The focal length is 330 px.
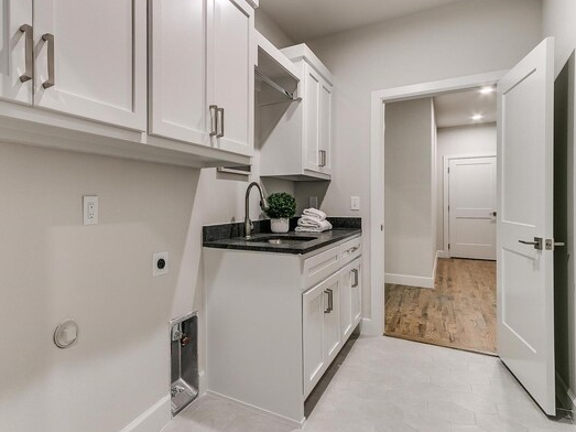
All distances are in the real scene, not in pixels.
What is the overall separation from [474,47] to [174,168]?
245 cm

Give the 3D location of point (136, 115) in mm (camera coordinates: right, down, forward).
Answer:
(-509, -337, 1033)

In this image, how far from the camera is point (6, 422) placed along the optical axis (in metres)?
1.03

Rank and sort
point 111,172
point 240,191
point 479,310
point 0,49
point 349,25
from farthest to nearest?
point 479,310, point 349,25, point 240,191, point 111,172, point 0,49

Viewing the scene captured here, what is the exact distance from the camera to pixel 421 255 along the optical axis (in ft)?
15.1

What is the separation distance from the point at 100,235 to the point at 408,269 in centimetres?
420

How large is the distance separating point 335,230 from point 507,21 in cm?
201

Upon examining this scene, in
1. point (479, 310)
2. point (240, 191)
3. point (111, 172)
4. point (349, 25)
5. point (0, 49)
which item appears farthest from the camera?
point (479, 310)

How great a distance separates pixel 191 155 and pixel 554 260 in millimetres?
2275

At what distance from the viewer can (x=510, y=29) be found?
8.11 ft

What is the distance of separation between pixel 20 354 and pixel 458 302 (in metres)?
4.00

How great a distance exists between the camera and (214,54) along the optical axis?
1397mm

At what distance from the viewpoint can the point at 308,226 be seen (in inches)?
104

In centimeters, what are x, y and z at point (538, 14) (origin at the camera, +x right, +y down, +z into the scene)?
(178, -145, 241)

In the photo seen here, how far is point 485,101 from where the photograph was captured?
200 inches

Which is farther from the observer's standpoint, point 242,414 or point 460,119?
point 460,119

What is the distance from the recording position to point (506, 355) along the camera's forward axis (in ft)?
7.87

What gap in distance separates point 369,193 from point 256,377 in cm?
178

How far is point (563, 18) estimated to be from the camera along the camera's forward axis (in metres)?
1.97

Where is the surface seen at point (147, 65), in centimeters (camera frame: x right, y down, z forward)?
(-49, -52, 107)

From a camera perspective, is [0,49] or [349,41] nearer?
[0,49]

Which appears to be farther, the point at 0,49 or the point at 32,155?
the point at 32,155

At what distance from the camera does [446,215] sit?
22.7 ft
